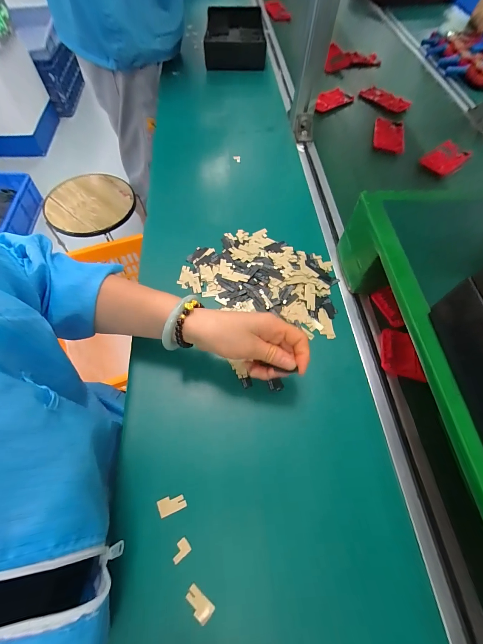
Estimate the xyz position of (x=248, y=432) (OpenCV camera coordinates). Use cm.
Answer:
(1.2, 18.5, 45.9)

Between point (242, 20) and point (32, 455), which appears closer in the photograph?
point (32, 455)

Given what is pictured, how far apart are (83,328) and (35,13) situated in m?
2.39

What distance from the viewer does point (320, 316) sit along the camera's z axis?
1.279 feet

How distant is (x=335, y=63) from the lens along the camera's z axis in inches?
28.26

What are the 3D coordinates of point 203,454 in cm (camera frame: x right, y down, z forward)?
(-6.2, 21.6, 44.9)

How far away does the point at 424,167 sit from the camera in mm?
548

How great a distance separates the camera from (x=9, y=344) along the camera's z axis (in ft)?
0.68

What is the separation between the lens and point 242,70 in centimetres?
73.9

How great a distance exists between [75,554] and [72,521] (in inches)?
0.74

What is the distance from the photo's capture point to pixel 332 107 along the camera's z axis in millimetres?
646

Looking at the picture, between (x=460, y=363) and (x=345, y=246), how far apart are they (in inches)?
9.49

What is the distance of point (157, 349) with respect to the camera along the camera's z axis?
1.191ft

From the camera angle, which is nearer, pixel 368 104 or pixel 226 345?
pixel 226 345

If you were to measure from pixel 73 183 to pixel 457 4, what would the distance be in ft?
5.03

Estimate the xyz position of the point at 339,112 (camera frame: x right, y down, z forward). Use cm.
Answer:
(23.4, -50.0, 65.5)

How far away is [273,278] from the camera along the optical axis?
0.41 metres

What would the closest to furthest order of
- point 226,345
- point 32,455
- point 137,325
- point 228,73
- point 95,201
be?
point 32,455
point 226,345
point 137,325
point 228,73
point 95,201

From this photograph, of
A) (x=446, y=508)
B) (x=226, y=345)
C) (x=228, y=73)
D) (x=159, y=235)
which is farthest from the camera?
(x=159, y=235)

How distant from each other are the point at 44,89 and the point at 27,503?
2500 mm

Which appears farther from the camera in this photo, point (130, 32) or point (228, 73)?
point (228, 73)

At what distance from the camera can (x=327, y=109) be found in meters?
0.65

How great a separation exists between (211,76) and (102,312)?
0.78 meters
